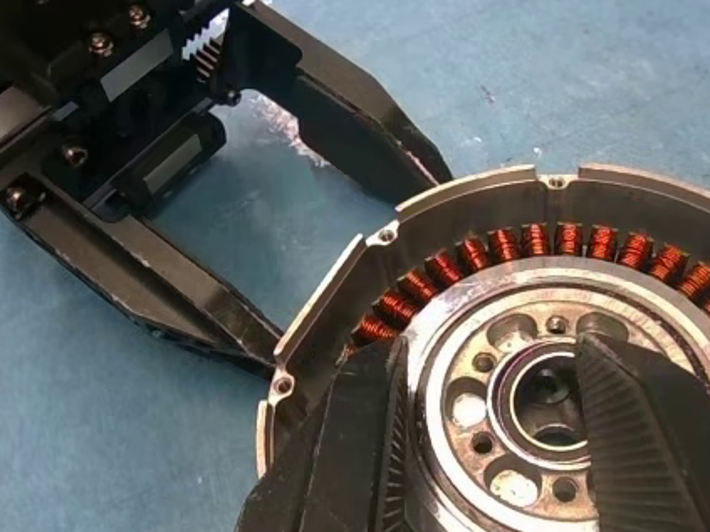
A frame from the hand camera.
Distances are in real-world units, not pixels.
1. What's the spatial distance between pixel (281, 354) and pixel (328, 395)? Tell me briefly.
distance from pixel (281, 354) to pixel (328, 395) is roughly 3.1 centimetres
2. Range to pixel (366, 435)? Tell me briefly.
The range from the camera to pixel (366, 435) is 7.2 centimetres.
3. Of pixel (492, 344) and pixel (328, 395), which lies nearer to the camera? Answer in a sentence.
Of pixel (492, 344) and pixel (328, 395), nearest the camera position is pixel (328, 395).
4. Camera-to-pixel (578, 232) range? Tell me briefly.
The range from the camera to pixel (578, 232) is 12.2 centimetres.
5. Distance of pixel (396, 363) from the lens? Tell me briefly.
The camera is separated from pixel (396, 363) by 9.0 centimetres.
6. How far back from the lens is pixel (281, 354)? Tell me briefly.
In camera coordinates, pixel (281, 354) has a depth of 10.9 centimetres.
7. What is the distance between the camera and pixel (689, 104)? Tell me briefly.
Along the camera's viewing axis, pixel (689, 104) is 17.1 centimetres out.
